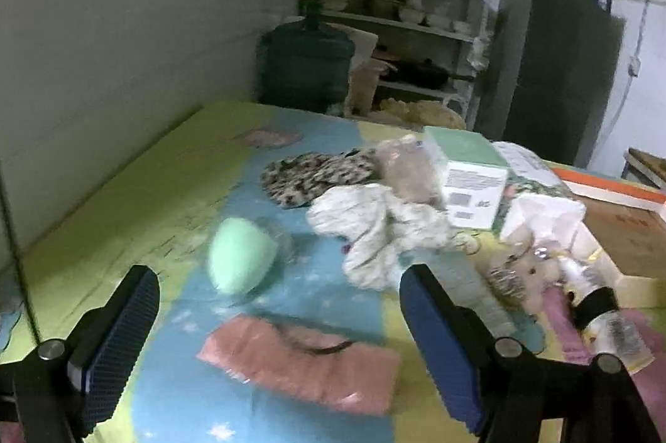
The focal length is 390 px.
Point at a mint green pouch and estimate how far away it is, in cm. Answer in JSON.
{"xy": [240, 254], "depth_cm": 22.0}
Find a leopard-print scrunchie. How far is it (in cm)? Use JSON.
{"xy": [317, 171], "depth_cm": 31.8}
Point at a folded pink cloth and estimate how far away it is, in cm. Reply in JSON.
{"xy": [301, 366], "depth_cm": 16.2}
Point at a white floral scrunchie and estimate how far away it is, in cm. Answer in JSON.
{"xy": [377, 228], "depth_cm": 24.3}
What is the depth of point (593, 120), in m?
1.74
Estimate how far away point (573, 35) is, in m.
1.54
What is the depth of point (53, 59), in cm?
24.3
